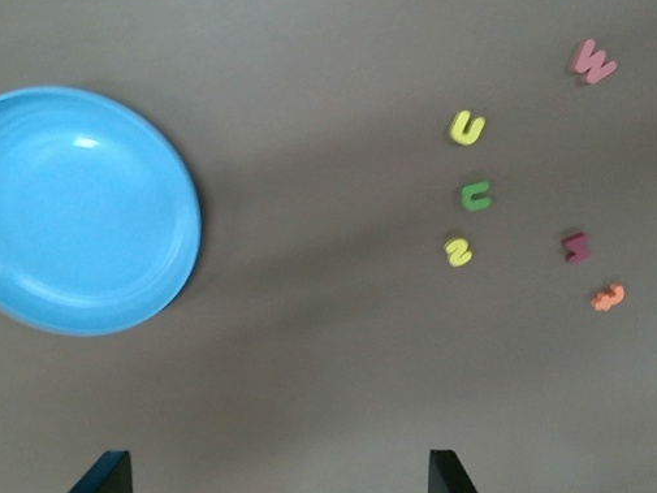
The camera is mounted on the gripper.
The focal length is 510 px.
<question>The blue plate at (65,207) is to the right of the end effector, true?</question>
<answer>no</answer>
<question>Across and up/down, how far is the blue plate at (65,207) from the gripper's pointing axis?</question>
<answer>0.192 m to the left, 0.092 m up</answer>
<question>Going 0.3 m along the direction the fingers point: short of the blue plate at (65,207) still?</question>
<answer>no</answer>
